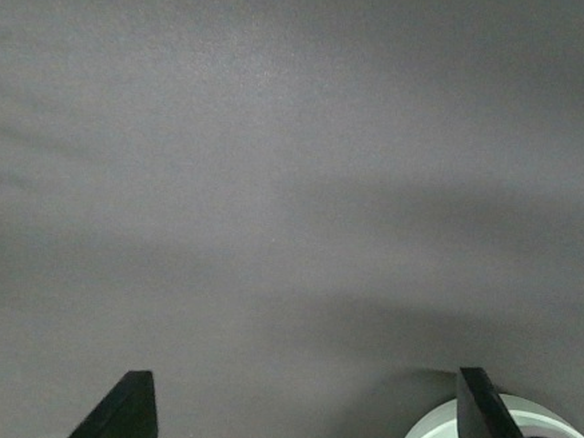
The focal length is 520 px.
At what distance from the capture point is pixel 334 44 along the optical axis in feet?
0.984

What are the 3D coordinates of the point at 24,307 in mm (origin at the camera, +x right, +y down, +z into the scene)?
(-178, 59, 365)

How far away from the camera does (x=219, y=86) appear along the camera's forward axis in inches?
12.39

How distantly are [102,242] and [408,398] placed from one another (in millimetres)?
225

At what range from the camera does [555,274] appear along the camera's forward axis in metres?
0.309

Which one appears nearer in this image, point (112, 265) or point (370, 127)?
point (370, 127)

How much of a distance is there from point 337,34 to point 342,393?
229 millimetres

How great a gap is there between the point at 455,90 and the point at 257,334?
0.199 metres

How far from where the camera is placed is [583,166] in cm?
29.3

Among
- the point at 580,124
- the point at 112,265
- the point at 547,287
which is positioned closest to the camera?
the point at 580,124

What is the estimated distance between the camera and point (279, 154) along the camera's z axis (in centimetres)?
31.8

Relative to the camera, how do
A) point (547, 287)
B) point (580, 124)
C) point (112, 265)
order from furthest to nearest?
point (112, 265), point (547, 287), point (580, 124)

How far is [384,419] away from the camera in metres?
0.346

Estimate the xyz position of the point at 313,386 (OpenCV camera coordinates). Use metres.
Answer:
(0.015, 0.112, 0.348)

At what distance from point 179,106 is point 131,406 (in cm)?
21.8

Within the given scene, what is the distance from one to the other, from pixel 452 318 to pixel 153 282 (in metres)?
0.195

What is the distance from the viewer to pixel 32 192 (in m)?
0.346

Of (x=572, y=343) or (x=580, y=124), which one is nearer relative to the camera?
(x=580, y=124)

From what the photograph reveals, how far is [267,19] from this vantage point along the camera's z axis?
302 mm

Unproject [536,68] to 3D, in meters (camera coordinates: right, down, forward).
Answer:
(0.142, -0.087, 0.286)

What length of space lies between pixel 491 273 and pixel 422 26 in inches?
6.13

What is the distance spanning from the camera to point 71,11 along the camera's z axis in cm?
31.8
